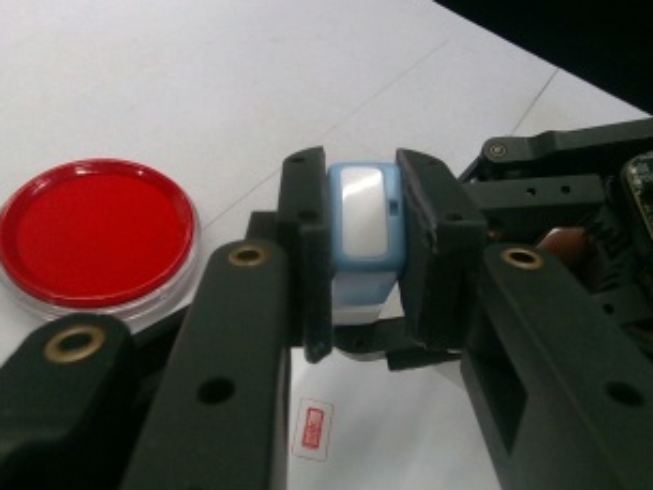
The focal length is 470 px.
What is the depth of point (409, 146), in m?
0.301
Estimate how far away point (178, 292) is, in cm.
19.6
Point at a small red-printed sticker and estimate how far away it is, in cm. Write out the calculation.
Position in the image: (315, 411)
Edge pixels: (308, 459), (317, 402)
Size in the image = √((317 - 308)² + (459 - 402)²) = 58 px
Actual size ≈ 2.0 cm
Depth = focal length · actual size / size in the image = 470 · 2.0 / 58 = 16.2 cm
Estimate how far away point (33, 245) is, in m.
0.179
